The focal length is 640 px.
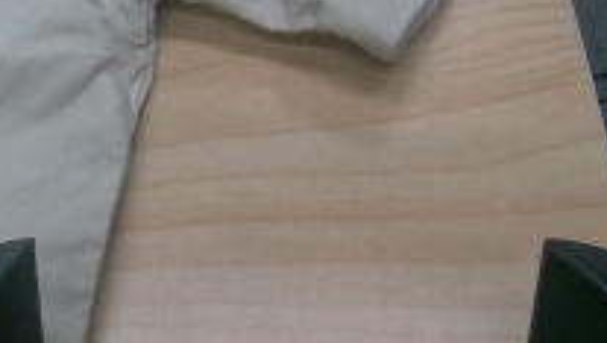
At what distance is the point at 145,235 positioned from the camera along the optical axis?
12.9 cm

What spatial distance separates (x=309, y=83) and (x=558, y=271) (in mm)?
83

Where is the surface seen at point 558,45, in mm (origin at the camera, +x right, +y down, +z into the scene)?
(62, -30, 167)

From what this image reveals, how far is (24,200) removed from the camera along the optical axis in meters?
0.131

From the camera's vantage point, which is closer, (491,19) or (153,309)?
(153,309)

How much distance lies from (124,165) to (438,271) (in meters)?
0.070

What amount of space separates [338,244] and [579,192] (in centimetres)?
5.3

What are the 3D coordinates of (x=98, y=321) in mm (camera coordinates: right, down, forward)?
(-40, 29, 118)

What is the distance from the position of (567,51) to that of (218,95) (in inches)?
3.37

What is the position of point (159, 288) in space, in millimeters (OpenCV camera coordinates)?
(-29, 23, 123)

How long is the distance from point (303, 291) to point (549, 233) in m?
0.052

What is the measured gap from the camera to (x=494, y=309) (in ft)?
0.410

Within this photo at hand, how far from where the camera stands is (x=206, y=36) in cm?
16.2

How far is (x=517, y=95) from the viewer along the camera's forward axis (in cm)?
15.7

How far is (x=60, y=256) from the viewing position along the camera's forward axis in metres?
0.124

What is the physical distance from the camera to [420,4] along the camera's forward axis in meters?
0.158

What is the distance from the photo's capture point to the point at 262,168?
0.141 metres

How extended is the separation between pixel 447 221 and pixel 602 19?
3.886 feet

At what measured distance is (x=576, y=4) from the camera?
1204 mm
